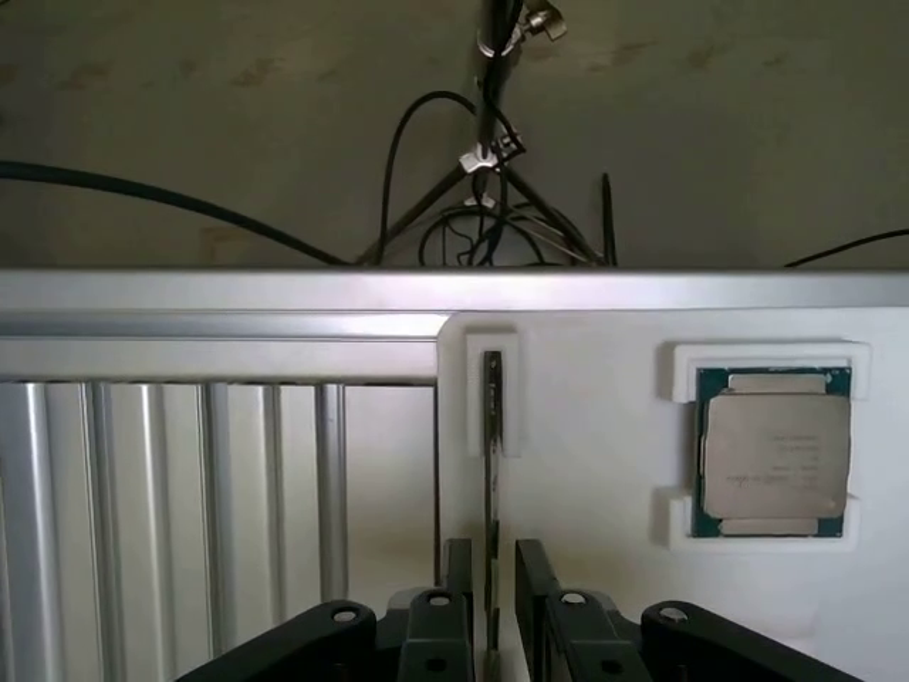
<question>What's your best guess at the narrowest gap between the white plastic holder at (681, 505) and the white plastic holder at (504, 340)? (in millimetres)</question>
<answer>51 millimeters</answer>
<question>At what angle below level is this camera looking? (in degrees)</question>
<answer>85°</answer>
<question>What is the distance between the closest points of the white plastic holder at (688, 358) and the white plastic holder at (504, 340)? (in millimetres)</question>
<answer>46 millimeters</answer>
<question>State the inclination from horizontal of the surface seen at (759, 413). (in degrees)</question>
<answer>1°</answer>
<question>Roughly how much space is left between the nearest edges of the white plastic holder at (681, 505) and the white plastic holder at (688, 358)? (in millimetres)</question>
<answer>28 millimeters</answer>
